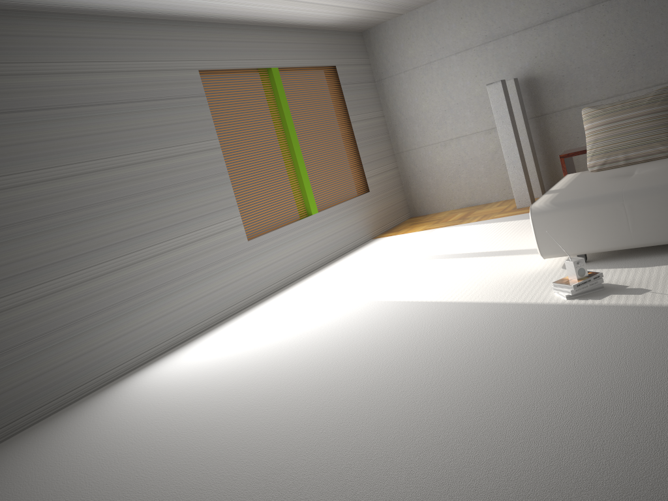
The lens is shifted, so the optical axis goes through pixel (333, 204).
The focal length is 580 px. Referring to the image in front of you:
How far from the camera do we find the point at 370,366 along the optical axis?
140 inches

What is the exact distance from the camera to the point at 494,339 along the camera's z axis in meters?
3.45

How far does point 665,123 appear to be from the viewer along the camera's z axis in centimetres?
511

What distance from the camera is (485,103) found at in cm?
853

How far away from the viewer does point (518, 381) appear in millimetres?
2843

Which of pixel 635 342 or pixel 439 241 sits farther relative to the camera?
pixel 439 241

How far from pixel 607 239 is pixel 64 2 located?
4.73 metres

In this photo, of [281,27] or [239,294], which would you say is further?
[281,27]

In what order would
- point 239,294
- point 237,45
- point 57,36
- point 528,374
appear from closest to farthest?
point 528,374 < point 57,36 < point 239,294 < point 237,45

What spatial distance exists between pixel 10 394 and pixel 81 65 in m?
2.75

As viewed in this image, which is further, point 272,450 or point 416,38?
point 416,38

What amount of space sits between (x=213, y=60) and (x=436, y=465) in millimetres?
5205

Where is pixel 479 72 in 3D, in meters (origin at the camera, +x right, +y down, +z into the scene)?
(2.14, -1.94, 8.48)

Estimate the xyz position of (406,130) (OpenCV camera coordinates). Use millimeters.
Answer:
(1164, -1199, 9312)

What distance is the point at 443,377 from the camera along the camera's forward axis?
10.2 feet

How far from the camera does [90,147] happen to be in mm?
5002

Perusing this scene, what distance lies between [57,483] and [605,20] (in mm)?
7698

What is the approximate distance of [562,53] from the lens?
7.83 metres

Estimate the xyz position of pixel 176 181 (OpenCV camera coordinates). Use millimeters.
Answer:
(-1558, -224, 5705)

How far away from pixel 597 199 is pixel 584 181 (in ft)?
2.71

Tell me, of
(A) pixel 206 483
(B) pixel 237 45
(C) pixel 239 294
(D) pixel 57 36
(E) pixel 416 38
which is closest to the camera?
(A) pixel 206 483

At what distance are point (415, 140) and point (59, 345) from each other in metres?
6.26

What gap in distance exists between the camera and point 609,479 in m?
1.96
